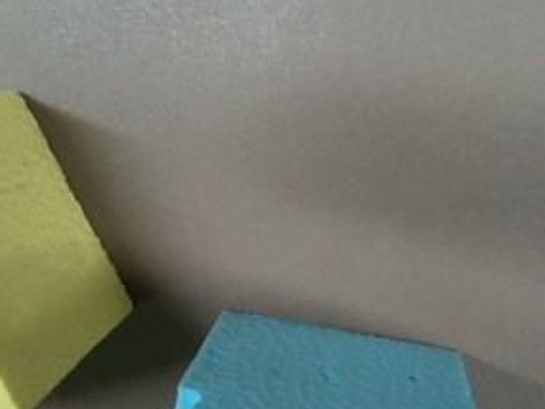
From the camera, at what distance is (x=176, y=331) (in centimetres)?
18.8

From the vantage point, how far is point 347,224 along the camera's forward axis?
0.176 metres

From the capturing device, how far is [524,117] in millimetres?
166

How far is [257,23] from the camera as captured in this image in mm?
171

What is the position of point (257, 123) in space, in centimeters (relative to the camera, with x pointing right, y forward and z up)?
(-0.3, 17.5, 1.9)

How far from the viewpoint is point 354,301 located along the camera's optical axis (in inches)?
7.08

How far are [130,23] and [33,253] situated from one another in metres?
0.057

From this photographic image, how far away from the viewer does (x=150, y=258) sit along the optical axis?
18.6 cm

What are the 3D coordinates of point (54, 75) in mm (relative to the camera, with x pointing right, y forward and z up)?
(-51, 180, 30)

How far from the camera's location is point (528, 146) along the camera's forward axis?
0.167 m

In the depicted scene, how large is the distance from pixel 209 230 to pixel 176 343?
3.1cm

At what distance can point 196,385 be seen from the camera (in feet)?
0.464

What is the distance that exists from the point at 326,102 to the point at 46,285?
0.240ft

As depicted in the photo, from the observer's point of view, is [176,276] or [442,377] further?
[176,276]

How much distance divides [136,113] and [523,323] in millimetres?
105

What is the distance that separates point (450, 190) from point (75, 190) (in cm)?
9.1

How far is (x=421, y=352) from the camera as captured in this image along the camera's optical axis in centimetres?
17.4

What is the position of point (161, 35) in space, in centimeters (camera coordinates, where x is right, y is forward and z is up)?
(-2.5, 17.5, 3.9)
